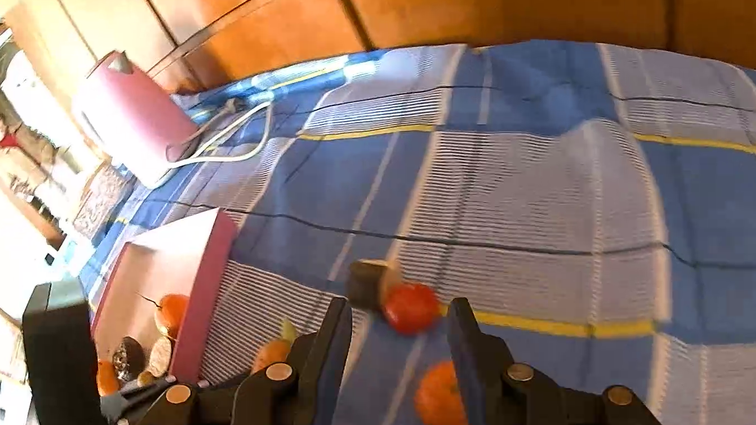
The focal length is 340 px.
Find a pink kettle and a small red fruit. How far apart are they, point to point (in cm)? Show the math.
Pink kettle: at (120, 107), depth ≈ 38.4 cm
Small red fruit: at (410, 305), depth ≈ 18.2 cm
Offset in the image plane ≈ 49.5 cm
Depth offset = 38.4 - 18.2 = 20.2 cm
Total distance = √(offset in the image plane² + depth offset²) = √(49.5² + 20.2²) = 53.5 cm
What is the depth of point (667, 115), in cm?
21.2
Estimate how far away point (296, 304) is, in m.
0.231
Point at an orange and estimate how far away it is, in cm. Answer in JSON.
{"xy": [438, 398], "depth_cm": 13.4}
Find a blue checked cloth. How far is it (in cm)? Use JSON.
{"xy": [645, 217], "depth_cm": 16.5}
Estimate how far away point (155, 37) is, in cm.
49.1
